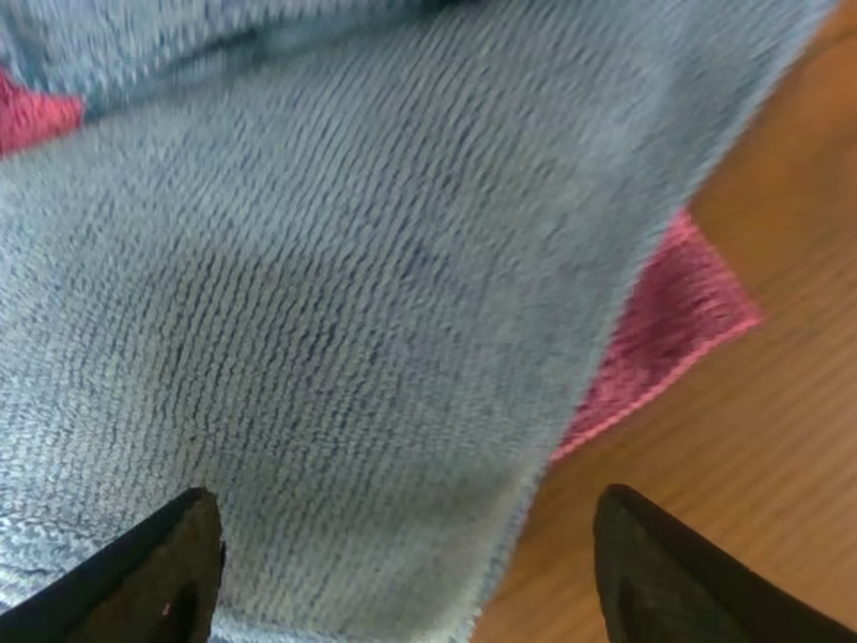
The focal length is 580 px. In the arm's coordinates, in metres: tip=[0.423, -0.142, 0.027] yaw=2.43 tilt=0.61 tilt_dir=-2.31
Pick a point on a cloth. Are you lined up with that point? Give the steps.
Cloth: pixel (265, 297)
Where the gripper would land if lowered straight down: (398, 525)
Offset right in the image ≈ -0.023 m
Offset up in the image ≈ 0.037 m
Image right, in the arm's axes = (cos(yaw), sin(yaw)) = (cos(2.43), sin(2.43)) = (-0.757, 0.653)
Image up, in the arm's axes = (-sin(yaw), cos(yaw)) = (-0.653, -0.757)
Move = offset right × image right + offset up × image up = -0.023 × (-0.757, 0.653) + 0.037 × (-0.653, -0.757) = (-0.007, -0.043) m
Goal = tip + move = (0.423, -0.142) + (-0.007, -0.043) = (0.416, -0.185) m
Length of the move = √((-0.007)² + (-0.043)²) = 0.044 m
Lined up (within 0.02 m)? 0.044 ≥ 0.02, so no
